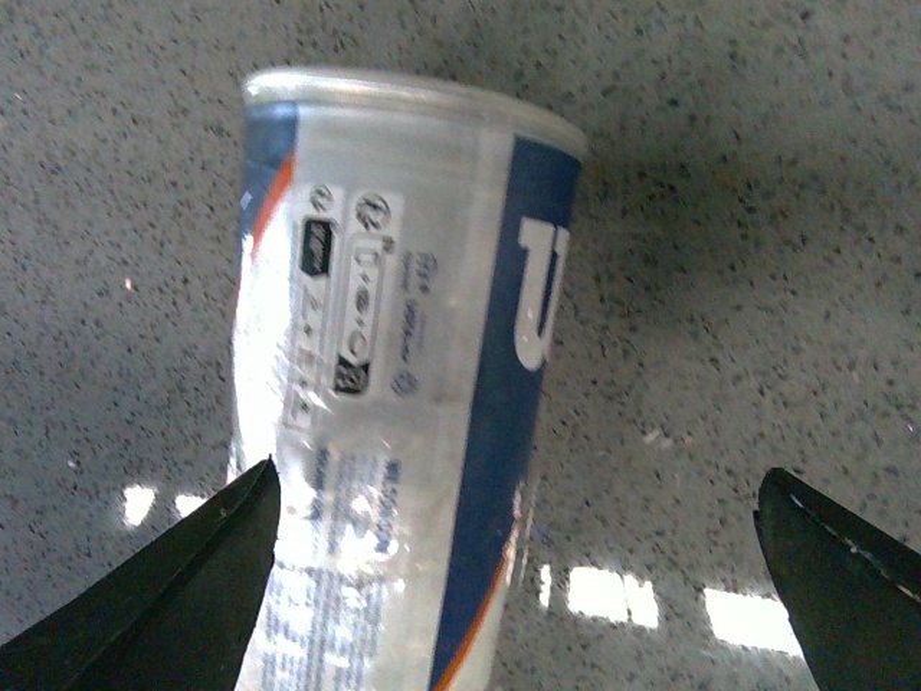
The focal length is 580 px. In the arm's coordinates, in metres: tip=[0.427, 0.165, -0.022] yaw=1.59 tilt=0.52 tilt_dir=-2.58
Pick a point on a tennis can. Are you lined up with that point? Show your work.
Tennis can: pixel (407, 200)
Spot straight below the gripper: (554, 410)
Error right in the image ≈ -0.018 m
Error up in the image ≈ 0.049 m
Image right, in the arm's axes = (cos(yaw), sin(yaw)) = (cos(1.59), sin(1.59)) = (-0.019, 1.000)
Image up, in the arm's axes = (-sin(yaw), cos(yaw)) = (-1.000, -0.019)
Move = error right * image right + error up * image up = -0.018 * (-0.019, 1.000) + 0.049 * (-1.000, -0.019) = (-0.049, -0.019) m
Target = tip + move = (0.427, 0.165) + (-0.049, -0.019) = (0.378, 0.146) m
Distance to move = sqrt((-0.049)^2 + (-0.019)^2) = 0.053 m
Lined up (within 0.02 m)? 0.053 >= 0.02, so no
